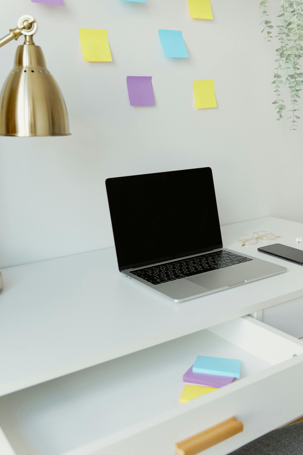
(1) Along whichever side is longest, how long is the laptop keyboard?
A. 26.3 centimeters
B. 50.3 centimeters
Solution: A
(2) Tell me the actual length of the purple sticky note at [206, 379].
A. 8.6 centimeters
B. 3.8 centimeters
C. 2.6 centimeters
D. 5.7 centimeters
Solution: A
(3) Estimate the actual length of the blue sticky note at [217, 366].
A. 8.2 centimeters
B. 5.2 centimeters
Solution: A
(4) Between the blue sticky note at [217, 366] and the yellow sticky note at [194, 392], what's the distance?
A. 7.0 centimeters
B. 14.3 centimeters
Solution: A
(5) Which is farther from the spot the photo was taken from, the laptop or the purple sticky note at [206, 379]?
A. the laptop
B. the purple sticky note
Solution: A
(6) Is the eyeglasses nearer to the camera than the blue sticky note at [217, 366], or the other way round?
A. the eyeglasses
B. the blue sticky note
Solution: B
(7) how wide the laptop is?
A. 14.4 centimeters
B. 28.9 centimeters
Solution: B
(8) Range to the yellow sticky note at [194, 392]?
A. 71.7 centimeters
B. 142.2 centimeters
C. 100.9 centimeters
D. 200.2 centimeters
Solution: C
